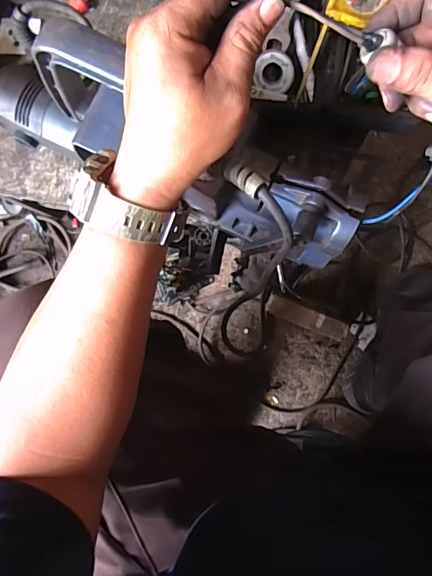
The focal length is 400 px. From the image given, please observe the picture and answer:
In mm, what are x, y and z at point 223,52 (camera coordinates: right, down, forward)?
(4, -135, 218)

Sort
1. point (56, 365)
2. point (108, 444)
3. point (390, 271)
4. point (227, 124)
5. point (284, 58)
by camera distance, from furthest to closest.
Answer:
1. point (390, 271)
2. point (284, 58)
3. point (108, 444)
4. point (56, 365)
5. point (227, 124)

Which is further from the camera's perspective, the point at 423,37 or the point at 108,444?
the point at 108,444

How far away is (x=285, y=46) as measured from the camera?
0.477 metres

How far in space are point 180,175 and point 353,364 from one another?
2.142 ft

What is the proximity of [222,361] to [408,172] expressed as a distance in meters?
0.536

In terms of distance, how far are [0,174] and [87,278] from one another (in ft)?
1.282

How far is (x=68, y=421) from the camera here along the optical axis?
0.282 m

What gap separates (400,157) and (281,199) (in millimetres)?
555

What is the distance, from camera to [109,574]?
38.1 cm

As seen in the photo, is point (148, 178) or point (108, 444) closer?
point (148, 178)

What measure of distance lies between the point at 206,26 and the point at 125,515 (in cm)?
38.8

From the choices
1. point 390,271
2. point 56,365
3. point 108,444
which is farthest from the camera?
point 390,271

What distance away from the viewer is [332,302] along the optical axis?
757 mm

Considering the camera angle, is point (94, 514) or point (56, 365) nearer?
point (56, 365)

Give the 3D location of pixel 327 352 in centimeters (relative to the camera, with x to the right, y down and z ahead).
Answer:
(22.0, 12.4, 79.6)

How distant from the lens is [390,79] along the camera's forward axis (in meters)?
0.221

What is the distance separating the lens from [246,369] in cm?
80.7

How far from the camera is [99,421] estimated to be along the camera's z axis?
11.54 inches

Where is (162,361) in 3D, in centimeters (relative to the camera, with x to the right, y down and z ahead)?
(-6.0, 8.3, 49.0)

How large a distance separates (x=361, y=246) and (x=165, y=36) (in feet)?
2.070

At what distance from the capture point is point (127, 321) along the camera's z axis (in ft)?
0.916

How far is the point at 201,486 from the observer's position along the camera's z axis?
0.422m
